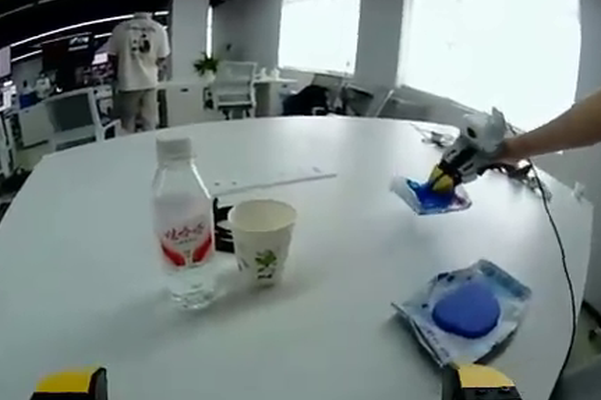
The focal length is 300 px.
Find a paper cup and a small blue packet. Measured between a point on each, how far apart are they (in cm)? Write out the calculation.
Paper cup: pixel (262, 245), depth ≈ 29.3 cm
Small blue packet: pixel (480, 285), depth ≈ 31.8 cm
Gap across the image ≈ 29.5 cm
Depth gap = 31.8 − 29.3 = 2.5 cm
Straight-line distance = √(gap across the image² + depth gap²) = √(29.5² + 2.5²) = 29.6 cm
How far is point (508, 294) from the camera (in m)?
0.295
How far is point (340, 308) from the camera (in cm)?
30.9
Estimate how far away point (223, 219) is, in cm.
44.2
